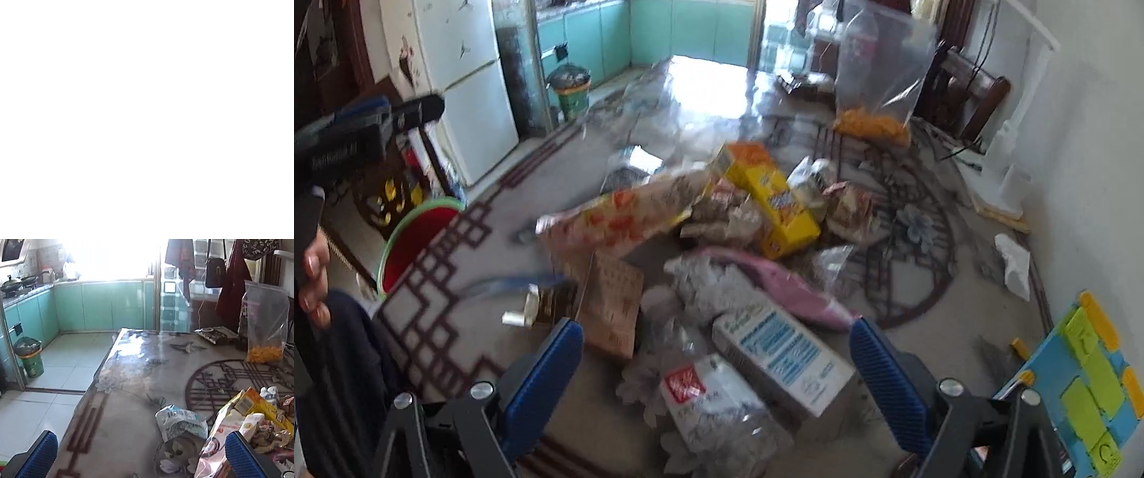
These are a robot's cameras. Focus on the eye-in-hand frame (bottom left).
Query: Please give distance of the patterned table near (108,428) from the blue-white packet near (180,423). Answer in a sentence.
Result: The straight-line distance between the patterned table near (108,428) and the blue-white packet near (180,423) is 14.0 cm.
Query: Estimate the distance that separates the point at (147,376) and the point at (45,400). Answer in a sentence.
Result: Between the point at (147,376) and the point at (45,400), the distance is 137.8 cm.
Query: Next, the distance between the point at (222,445) and the point at (123,327). Answer in a sentence.
Result: The 3D distance between the point at (222,445) and the point at (123,327) comes to 265.6 cm.
Query: does the patterned table near (108,428) sit further than 20 cm away from the lens
Yes or no?
Result: Yes.
